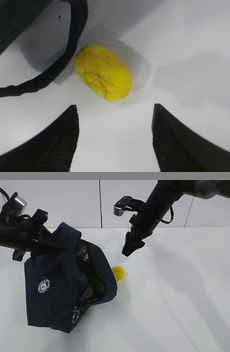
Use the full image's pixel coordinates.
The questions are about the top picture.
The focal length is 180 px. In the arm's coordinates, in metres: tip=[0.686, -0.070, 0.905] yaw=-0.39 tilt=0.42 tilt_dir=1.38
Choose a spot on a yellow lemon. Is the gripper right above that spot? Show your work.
Yellow lemon: at (103, 73)
Where the gripper would land: (119, 100)
Offset right in the image: about -0.017 m
Offset up in the image: about 0.032 m
Image right, in the arm's axes = (cos(yaw), sin(yaw)) = (cos(-0.39), sin(-0.39)) = (0.925, -0.380)
Image up, in the arm's axes = (-sin(yaw), cos(yaw)) = (0.380, 0.925)
Move = offset right * image right + offset up * image up = -0.017 * (0.925, -0.380) + 0.032 * (0.380, 0.925) = (-0.004, 0.036) m
New position = tip + move = (0.686, -0.070) + (-0.004, 0.036) = (0.682, -0.034) m
Length of the move = sqrt((-0.004)^2 + 0.036^2) = 0.036 m
Lined up (within 0.02 m)? 0.036 >= 0.02, so no
